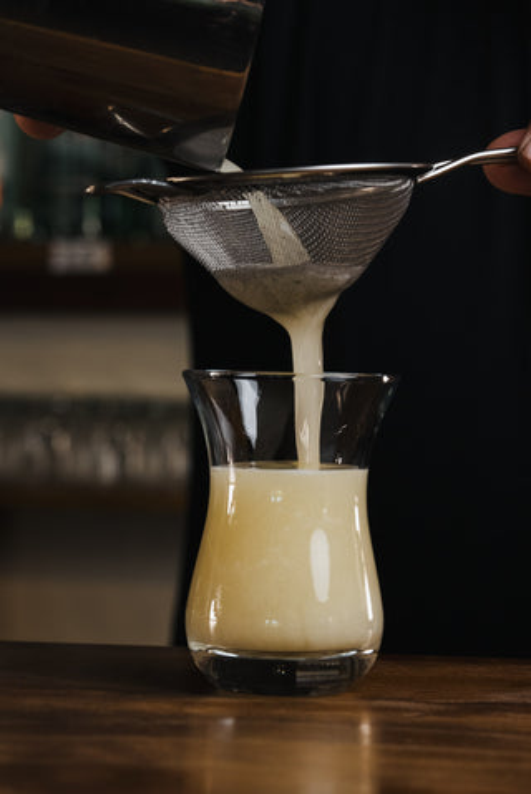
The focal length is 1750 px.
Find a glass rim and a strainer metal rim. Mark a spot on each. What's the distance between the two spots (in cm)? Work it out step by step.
Glass rim: pixel (287, 375), depth: about 57.5 cm
Strainer metal rim: pixel (302, 173), depth: about 59.9 cm
Gap across the image: about 7.0 cm
Depth gap = 59.9 - 57.5 = 2.4 cm
Straight-line distance = sqrt(gap across the image^2 + depth gap^2) = sqrt(7.0^2 + 2.4^2) = 7.4 cm
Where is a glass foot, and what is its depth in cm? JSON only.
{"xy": [282, 670], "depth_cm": 56.8}
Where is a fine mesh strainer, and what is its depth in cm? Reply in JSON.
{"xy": [291, 221], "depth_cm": 63.9}
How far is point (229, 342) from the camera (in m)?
0.810
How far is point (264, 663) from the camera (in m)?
0.568
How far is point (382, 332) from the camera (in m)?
0.794
